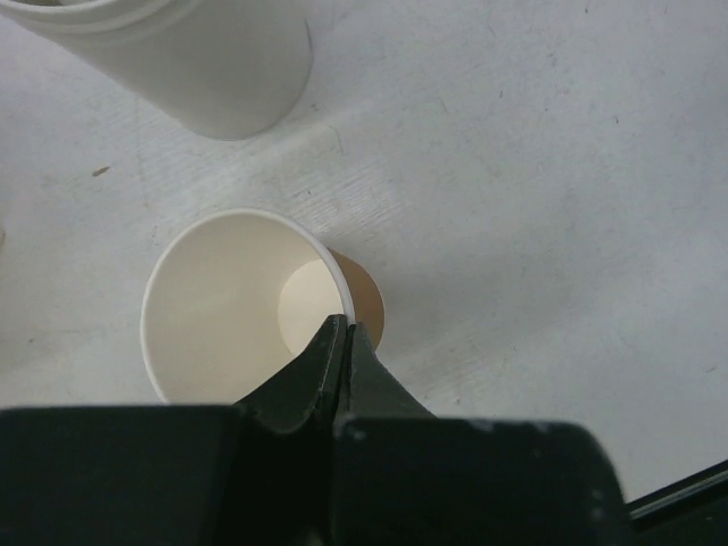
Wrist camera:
Q: Quick one: depth of the white holder at (195,58)?
A) 95 millimeters
B) 335 millimeters
C) 179 millimeters
D) 630 millimeters
A: C
Q: For this photo, is the paper cup at (229,308) or the surface at (572,138) closer to the camera?
A) the surface at (572,138)
B) the paper cup at (229,308)
A: B
Q: How far would I have to move to get from the paper cup at (229,308) to the white holder at (195,58) in a straight line?
A) 206 millimeters
B) 105 millimeters
C) 402 millimeters
A: B
Q: How far apart are the surface at (404,322) and the surface at (572,138) in real space, point to point?
A) 438 millimeters
B) 153 millimeters
C) 259 millimeters
D) 91 millimeters
A: B
Q: Say which is nearer to the lens: the surface at (249,218) or the surface at (237,327).
A) the surface at (237,327)
B) the surface at (249,218)
A: B
Q: Let me know the depth of the surface at (567,166).
A) 411 millimeters
B) 273 millimeters
A: B
Q: What is the distance between the camera and the surface at (373,180)?
A) 163 millimeters
B) 280 millimeters
C) 95 millimeters
D) 55 millimeters
A: B
